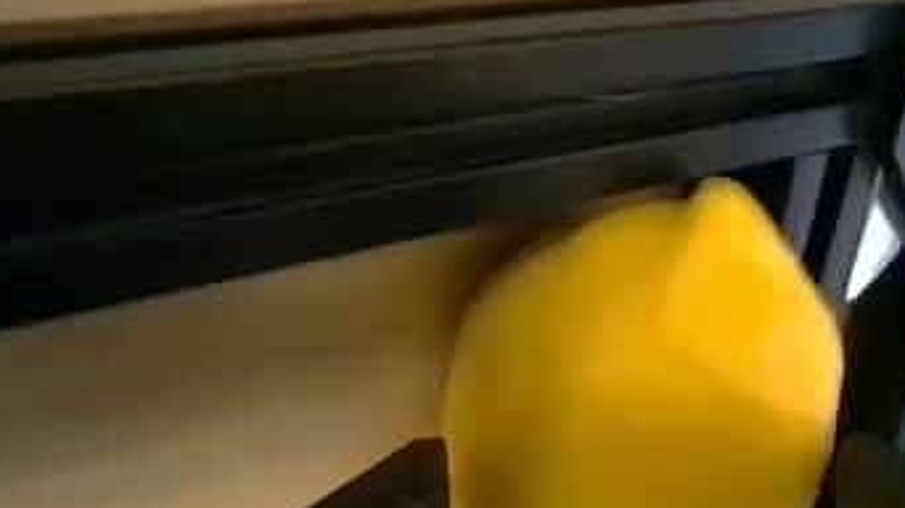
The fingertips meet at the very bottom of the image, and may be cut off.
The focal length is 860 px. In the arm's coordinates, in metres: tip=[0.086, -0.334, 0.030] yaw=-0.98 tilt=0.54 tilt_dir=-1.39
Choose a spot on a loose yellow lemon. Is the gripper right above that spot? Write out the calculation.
Loose yellow lemon: pixel (639, 432)
Going straight down, the gripper lands at: (645, 482)
Gap right in the image ≈ -0.003 m
Gap up in the image ≈ 0.010 m
Image right, in the arm's axes = (cos(yaw), sin(yaw)) = (cos(-0.98), sin(-0.98)) = (0.557, -0.830)
Image up, in the arm's axes = (-sin(yaw), cos(yaw)) = (0.830, 0.557)
Move = gap right × image right + gap up × image up = -0.003 × (0.557, -0.830) + 0.010 × (0.830, 0.557) = (0.007, 0.008) m
Goal = tip + move = (0.086, -0.334) + (0.007, 0.008) = (0.093, -0.326) m
Length of the move = √(0.007² + 0.008²) = 0.011 m
Lined up (within 0.02 m)? 0.011 < 0.02, so yes
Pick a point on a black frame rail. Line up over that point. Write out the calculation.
Black frame rail: pixel (244, 99)
Going straight down, the gripper lands at: (645, 482)
Gap right in the image ≈ -0.036 m
Gap up in the image ≈ 0.050 m
Image right, in the arm's axes = (cos(yaw), sin(yaw)) = (cos(-0.98), sin(-0.98)) = (0.557, -0.830)
Image up, in the arm's axes = (-sin(yaw), cos(yaw)) = (0.830, 0.557)
Move = gap right × image right + gap up × image up = -0.036 × (0.557, -0.830) + 0.050 × (0.830, 0.557) = (0.021, 0.058) m
Goal = tip + move = (0.086, -0.334) + (0.021, 0.058) = (0.107, -0.276) m
Length of the move = √(0.021² + 0.058²) = 0.062 m
Lined up before moving (within 0.02 m)? 0.062 ≥ 0.02, so no
